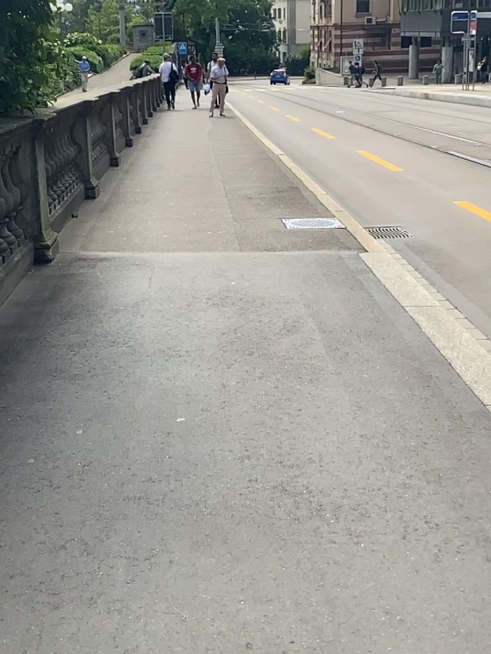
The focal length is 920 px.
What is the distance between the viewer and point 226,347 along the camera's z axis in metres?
4.65

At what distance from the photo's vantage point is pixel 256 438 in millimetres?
3653

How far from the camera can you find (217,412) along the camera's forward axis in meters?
3.89

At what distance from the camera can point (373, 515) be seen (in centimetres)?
310

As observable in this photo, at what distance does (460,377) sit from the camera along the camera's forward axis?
14.4 feet

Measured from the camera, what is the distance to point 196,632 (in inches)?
97.3

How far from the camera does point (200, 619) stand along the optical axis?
253 centimetres

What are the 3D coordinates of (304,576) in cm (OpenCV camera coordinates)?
(17, 71, 274)

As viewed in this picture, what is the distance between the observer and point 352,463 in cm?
346

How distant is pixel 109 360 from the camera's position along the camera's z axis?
4460 millimetres
